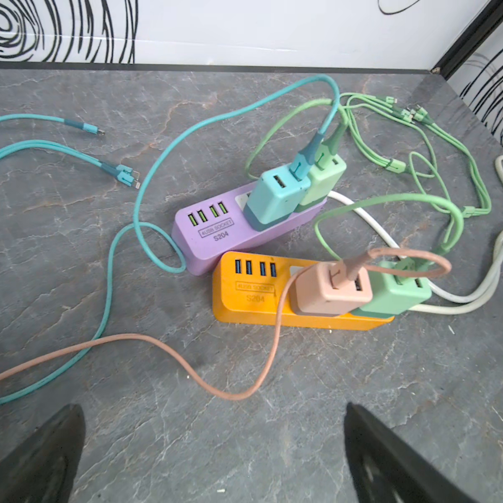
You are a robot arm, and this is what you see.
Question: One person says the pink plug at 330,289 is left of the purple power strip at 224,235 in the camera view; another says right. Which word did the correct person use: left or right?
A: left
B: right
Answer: B

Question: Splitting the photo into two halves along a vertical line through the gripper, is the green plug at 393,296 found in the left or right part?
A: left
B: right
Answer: B

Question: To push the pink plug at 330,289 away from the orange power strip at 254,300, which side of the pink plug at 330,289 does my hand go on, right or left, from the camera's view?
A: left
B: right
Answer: A

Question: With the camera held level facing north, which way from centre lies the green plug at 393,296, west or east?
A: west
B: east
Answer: B

